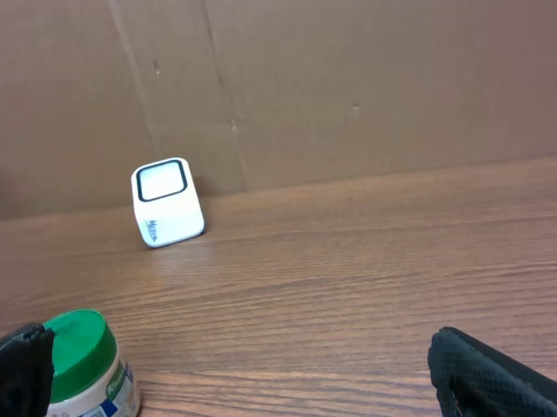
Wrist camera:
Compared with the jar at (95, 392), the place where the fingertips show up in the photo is higher.
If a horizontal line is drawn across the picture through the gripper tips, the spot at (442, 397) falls below it.
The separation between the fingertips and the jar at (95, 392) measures 21 centimeters.
